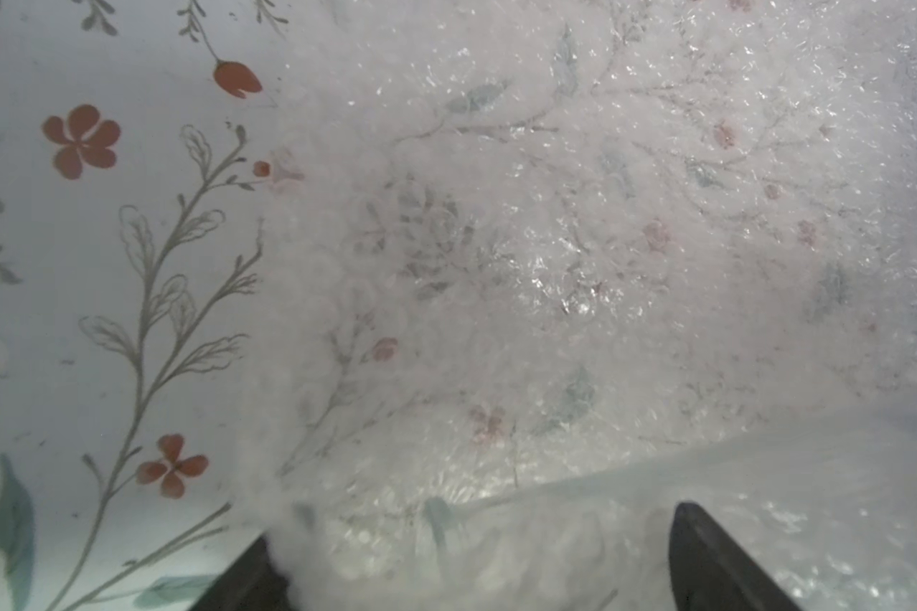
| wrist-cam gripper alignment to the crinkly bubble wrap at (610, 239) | 35 millimetres to the right; 19 millimetres up. |
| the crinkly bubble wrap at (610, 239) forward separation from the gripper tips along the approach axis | 87 millimetres. |
